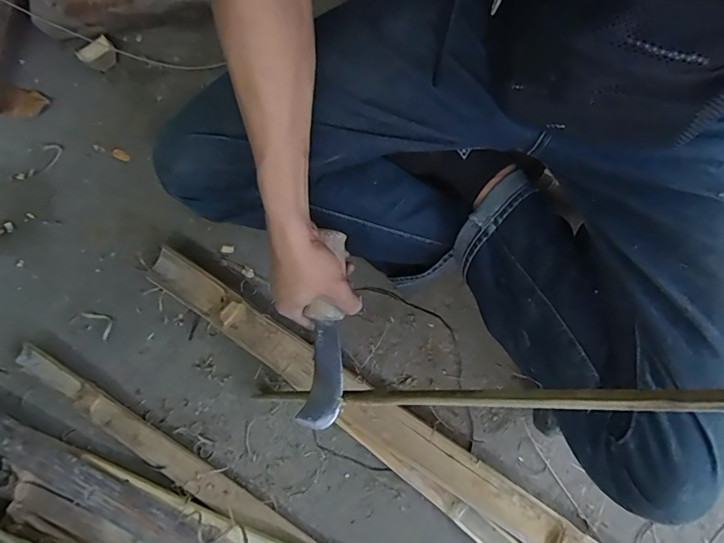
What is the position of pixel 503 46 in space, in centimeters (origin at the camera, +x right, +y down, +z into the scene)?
(12.3, -19.5, 38.9)

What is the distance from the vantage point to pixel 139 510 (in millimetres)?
609

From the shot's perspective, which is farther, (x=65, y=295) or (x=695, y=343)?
(x=65, y=295)

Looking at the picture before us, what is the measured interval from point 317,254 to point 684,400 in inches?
12.88

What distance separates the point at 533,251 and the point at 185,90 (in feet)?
1.90

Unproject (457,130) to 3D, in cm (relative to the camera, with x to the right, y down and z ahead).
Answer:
(10.0, -14.5, 46.5)

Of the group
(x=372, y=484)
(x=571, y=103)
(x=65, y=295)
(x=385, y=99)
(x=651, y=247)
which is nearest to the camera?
(x=571, y=103)

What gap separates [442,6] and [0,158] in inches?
27.59

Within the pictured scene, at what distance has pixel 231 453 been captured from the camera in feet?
2.12

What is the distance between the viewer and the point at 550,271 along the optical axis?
491 mm

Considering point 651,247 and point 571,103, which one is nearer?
point 571,103

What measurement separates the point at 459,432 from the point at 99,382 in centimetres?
51.7

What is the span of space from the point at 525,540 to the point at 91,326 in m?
0.67

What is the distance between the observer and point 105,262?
0.71 meters

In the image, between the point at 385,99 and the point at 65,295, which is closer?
the point at 385,99

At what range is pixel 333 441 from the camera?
64.0 centimetres

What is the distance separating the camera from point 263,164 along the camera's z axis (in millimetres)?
422

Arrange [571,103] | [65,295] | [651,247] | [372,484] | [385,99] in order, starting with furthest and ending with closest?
[65,295] > [372,484] > [385,99] > [651,247] > [571,103]

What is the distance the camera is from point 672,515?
40.7 cm

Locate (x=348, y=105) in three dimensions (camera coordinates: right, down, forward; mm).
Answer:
(-13, -168, 464)

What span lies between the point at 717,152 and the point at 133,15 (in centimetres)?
78.1

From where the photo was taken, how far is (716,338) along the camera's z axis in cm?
39.9

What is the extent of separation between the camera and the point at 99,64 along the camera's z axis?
72.5 cm
